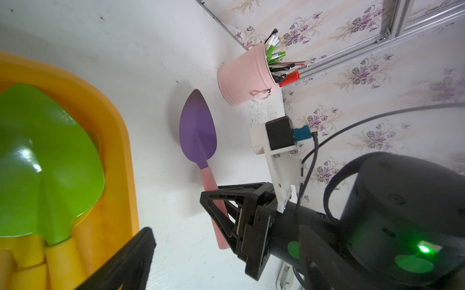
Prompt: Counting items across the picture from one side, which side, right or left, should you count from for the bright green plastic shovel @ (50, 164) to be counted before the pink handle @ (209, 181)?
Response: left

Prompt: Sliding the purple shovel @ (197, 133) straight sideways in the image until it meets the bright green plastic shovel @ (50, 164), which direction would it travel: left or right?
Response: left

Prompt: If a lamp at the camera lit two equally pale objects, which would get less light, the pink handle or the bright green plastic shovel @ (50, 164)?
Response: the pink handle

